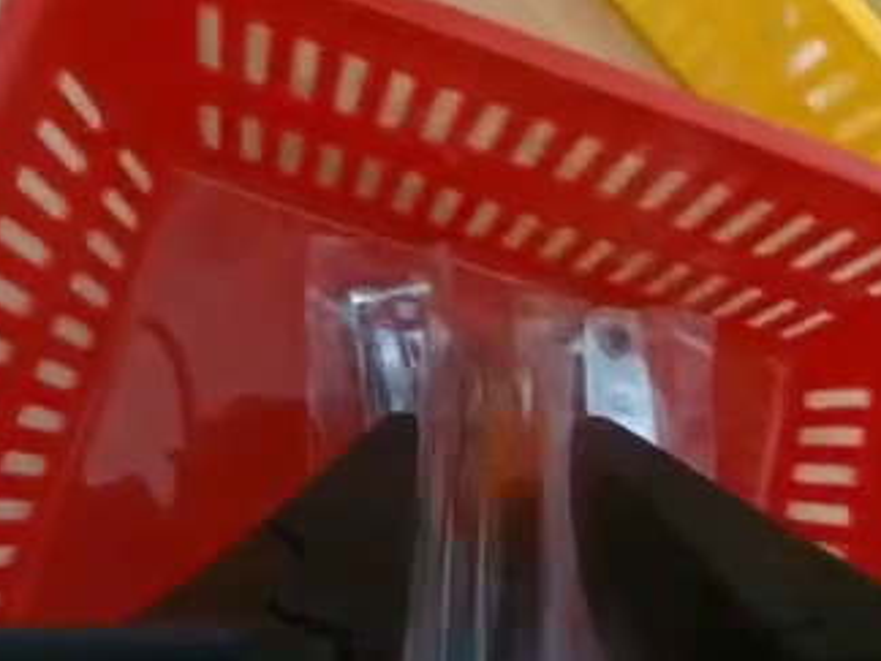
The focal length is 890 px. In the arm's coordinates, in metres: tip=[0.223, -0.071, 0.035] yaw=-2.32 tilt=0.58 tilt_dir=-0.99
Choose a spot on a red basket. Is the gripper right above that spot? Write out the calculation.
Red basket: at (123, 210)
Going straight down, the gripper lands at: (446, 457)
Gap right in the picture ≈ -0.055 m
Gap up in the picture ≈ 0.038 m
Picture right, in the arm's axes = (cos(yaw), sin(yaw)) = (cos(-2.32), sin(-2.32)) = (-0.681, -0.732)
Picture up, in the arm's axes = (-sin(yaw), cos(yaw)) = (0.732, -0.681)
Move = gap right * picture right + gap up * picture up = -0.055 * (-0.681, -0.732) + 0.038 * (0.732, -0.681) = (0.065, 0.014) m
Goal = tip + move = (0.223, -0.071) + (0.065, 0.014) = (0.288, -0.057) m
Length of the move = sqrt(0.065^2 + 0.014^2) = 0.066 m
Lined up (within 0.02 m)? 0.066 >= 0.02, so no
